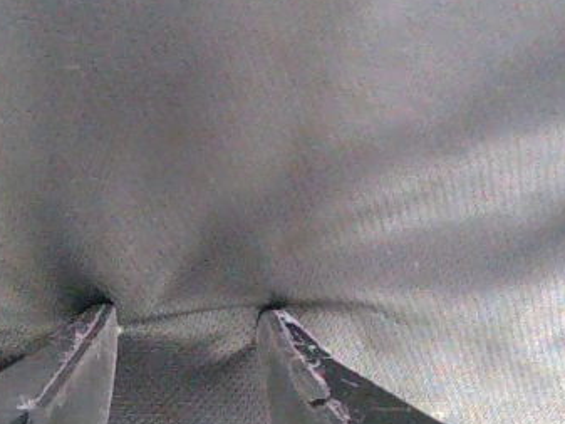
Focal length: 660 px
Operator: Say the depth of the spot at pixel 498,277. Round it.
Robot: around 7 inches
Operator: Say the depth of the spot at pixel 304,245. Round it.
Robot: around 6 inches
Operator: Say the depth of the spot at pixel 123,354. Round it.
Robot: around 6 inches
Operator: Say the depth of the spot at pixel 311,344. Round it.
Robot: around 5 inches
